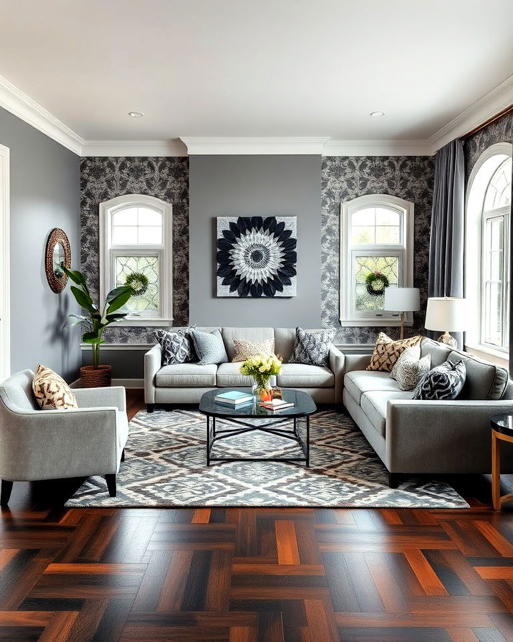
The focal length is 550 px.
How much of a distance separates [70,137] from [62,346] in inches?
92.0

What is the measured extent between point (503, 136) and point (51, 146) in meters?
4.40

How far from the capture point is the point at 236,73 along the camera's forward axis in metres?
4.33

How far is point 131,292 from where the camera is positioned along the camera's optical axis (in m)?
6.26

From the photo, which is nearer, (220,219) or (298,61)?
(298,61)

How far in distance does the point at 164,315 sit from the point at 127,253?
90 cm

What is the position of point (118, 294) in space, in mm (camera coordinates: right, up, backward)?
(-1549, 296, -6207)

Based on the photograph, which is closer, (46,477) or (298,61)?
(46,477)

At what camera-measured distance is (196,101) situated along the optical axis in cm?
504

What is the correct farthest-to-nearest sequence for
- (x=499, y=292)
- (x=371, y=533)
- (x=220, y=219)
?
(x=220, y=219), (x=499, y=292), (x=371, y=533)

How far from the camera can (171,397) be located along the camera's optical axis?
220 inches

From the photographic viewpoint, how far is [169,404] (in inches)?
228

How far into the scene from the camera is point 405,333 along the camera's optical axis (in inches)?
266

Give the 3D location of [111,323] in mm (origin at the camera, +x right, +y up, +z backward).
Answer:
(-1781, -29, -6809)

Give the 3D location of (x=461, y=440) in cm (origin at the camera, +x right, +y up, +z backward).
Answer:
(131, -76, -351)

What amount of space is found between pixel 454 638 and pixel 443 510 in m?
1.26

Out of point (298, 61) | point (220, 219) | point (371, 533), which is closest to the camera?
point (371, 533)

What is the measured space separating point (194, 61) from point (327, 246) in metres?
3.14

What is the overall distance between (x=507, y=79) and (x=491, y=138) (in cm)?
73

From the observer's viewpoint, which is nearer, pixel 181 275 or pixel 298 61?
pixel 298 61

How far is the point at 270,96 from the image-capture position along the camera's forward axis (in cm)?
491

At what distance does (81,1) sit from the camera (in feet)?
10.4

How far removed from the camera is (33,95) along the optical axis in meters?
4.88
